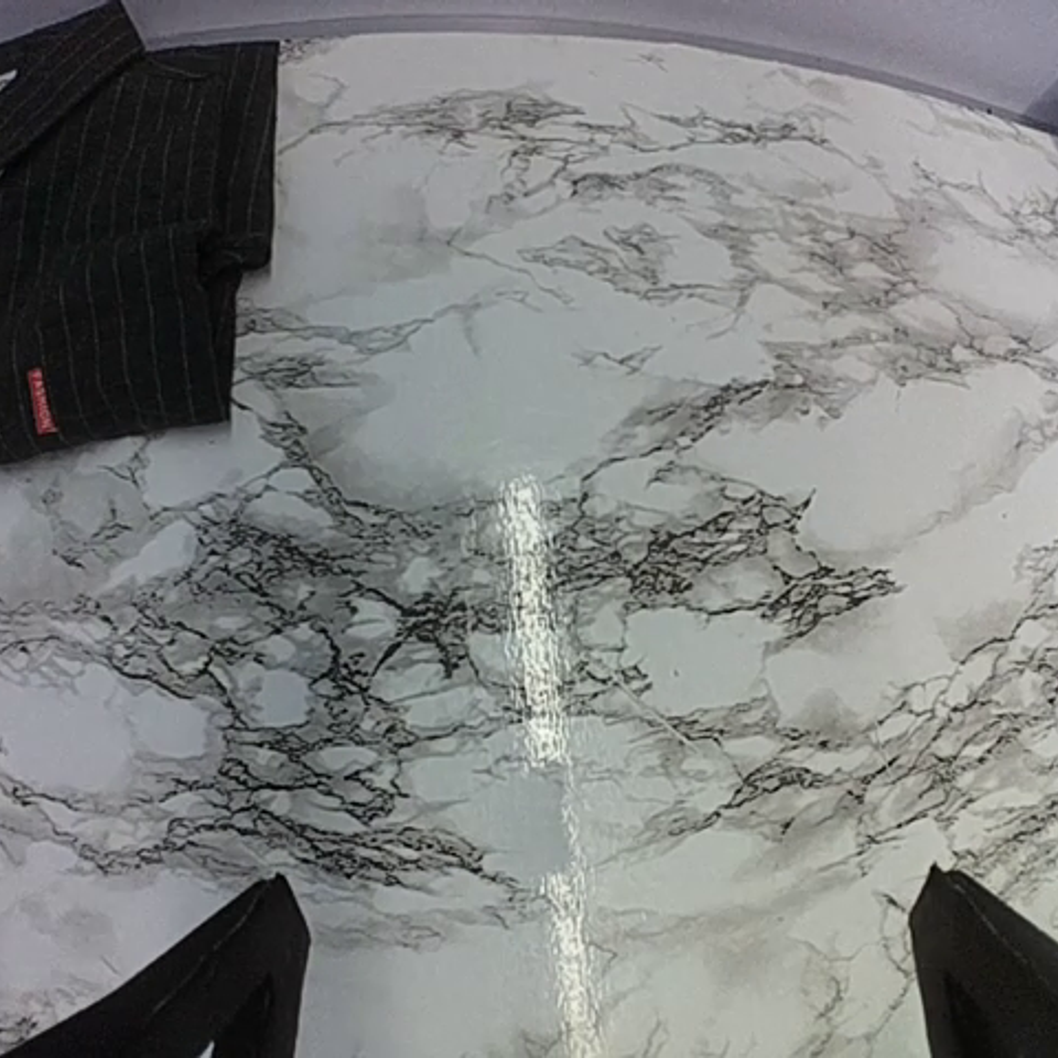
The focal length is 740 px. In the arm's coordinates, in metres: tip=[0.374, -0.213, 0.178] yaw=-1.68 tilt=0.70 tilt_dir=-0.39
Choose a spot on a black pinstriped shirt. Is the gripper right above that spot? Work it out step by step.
Black pinstriped shirt: pixel (82, 177)
Going straight down, the gripper lands at: (503, 805)
Gap right in the image ≈ -0.201 m
Gap up in the image ≈ 0.248 m
Image right, in the arm's axes = (cos(yaw), sin(yaw)) = (cos(-1.68), sin(-1.68)) = (-0.109, -0.994)
Image up, in the arm's axes = (-sin(yaw), cos(yaw)) = (0.994, -0.109)
Move = gap right · image right + gap up · image up = -0.201 · (-0.109, -0.994) + 0.248 · (0.994, -0.109) = (0.268, 0.173) m
Target = tip + move = (0.374, -0.213) + (0.268, 0.173) = (0.642, -0.040) m
Length of the move = √(0.268² + 0.173²) = 0.319 m
Lined up (within 0.02 m)? 0.319 ≥ 0.02, so no
